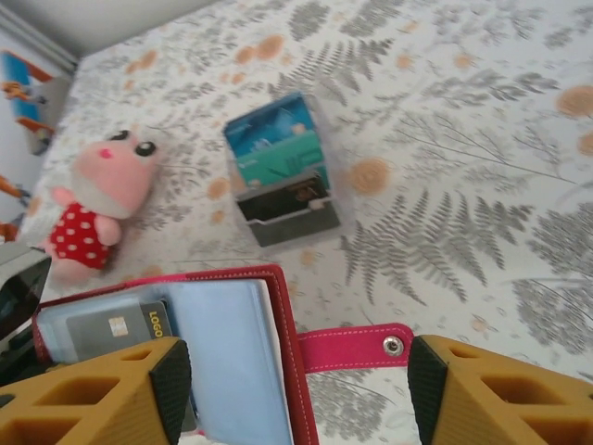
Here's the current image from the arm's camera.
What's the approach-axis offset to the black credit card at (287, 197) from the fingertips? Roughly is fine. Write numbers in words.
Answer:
Twenty-four centimetres.
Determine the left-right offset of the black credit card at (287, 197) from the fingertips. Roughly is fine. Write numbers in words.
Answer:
Left by one centimetre.
